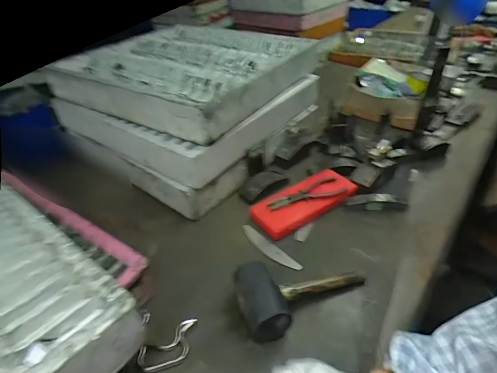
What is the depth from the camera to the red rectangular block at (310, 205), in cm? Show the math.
Edges: (259, 227), (346, 178)
Real span across the view ≈ 23.3 cm
Span in pixels = √((346 - 259)² + (227 - 178)²) = 100 px
Focal length ≈ 330 px
Depth = focal length × real span / span in pixels = 330 × 23.3 / 100 = 76.9 cm
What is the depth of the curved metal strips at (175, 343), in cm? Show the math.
Edges: (137, 359), (197, 321)
Real span across the view ≈ 10.9 cm
Span in pixels = √((197 - 137)² + (359 - 321)²) = 71 px
Depth = focal length × real span / span in pixels = 330 × 10.9 / 71 = 50.7 cm
